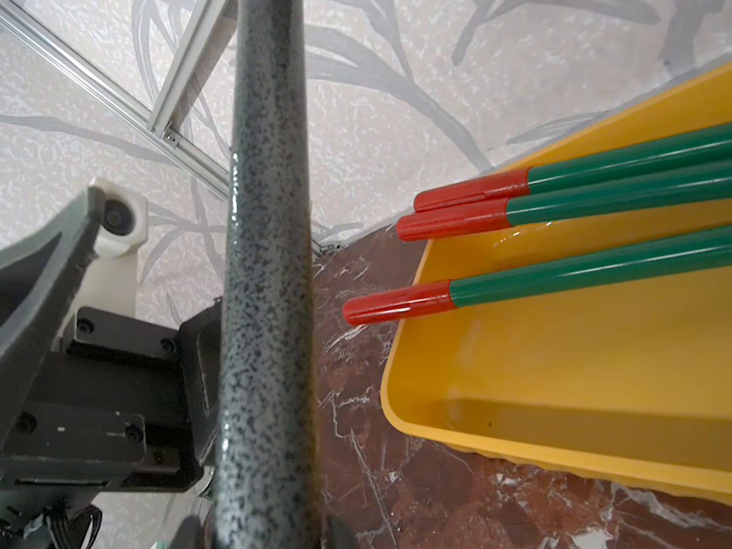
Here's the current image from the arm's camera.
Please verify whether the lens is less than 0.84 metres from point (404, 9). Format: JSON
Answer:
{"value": true}
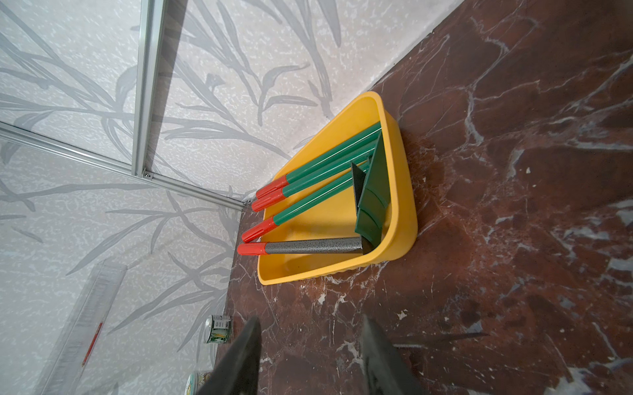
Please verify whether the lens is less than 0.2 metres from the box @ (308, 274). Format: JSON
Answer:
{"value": false}
